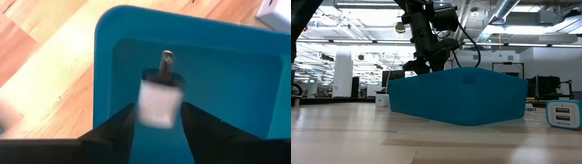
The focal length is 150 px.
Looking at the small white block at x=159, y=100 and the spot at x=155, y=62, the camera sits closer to the small white block at x=159, y=100.
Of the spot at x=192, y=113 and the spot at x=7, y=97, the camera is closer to the spot at x=192, y=113.
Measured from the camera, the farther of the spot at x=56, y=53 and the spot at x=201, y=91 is the spot at x=201, y=91.
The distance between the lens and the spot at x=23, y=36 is 132 mm.
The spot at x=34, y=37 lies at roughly 135 mm from the camera.
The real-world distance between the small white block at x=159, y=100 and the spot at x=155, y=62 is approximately 72 mm.
